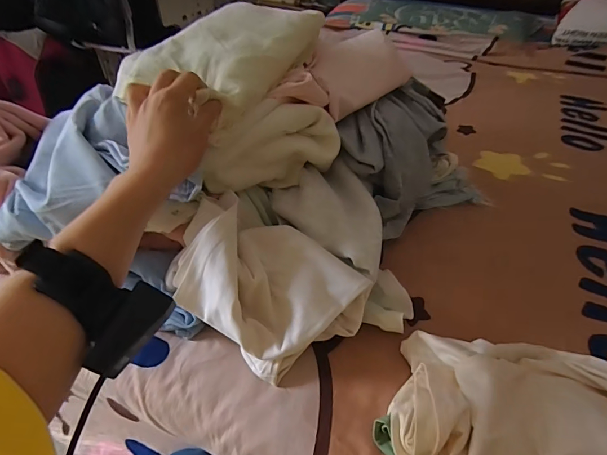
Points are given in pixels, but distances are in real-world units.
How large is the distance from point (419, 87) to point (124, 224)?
1.790 feet

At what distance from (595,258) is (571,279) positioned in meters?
0.067

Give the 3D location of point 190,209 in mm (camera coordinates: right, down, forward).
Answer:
(-141, -23, 486)

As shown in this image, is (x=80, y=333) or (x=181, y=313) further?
(x=181, y=313)

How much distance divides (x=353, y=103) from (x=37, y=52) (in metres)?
1.726

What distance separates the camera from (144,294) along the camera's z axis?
298 millimetres

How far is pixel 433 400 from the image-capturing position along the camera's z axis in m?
0.341

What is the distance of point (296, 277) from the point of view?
0.431 meters

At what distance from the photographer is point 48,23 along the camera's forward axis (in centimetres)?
149.9

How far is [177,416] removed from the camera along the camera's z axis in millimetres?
421

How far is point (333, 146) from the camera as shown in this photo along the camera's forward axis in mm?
500

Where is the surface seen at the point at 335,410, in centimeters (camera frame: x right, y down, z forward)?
(3.3, 19.2, 40.5)

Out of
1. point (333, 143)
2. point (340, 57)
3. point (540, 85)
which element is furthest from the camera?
point (540, 85)

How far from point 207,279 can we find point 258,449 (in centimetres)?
18.2

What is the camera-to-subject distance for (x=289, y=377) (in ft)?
1.411

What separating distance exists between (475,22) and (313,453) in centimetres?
156.2

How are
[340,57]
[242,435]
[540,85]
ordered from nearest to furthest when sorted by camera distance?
1. [242,435]
2. [340,57]
3. [540,85]

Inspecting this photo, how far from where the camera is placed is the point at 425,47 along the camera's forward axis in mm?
1347

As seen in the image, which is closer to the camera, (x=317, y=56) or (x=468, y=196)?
(x=317, y=56)

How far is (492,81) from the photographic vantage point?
110.6cm

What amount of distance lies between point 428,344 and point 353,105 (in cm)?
31.8

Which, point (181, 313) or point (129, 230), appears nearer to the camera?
point (129, 230)

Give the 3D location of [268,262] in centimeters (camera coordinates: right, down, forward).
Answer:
(-3.9, 4.0, 43.6)
